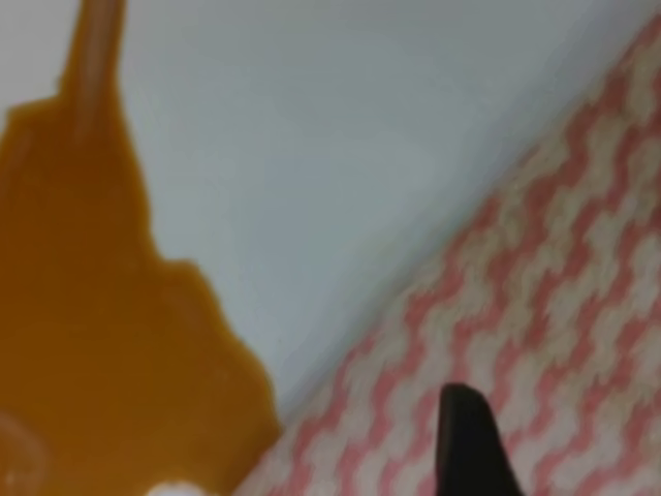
<question>Where in the image can you see the coffee stains?</question>
<answer>(94,310)</answer>
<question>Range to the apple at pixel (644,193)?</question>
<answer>no apple in view</answer>
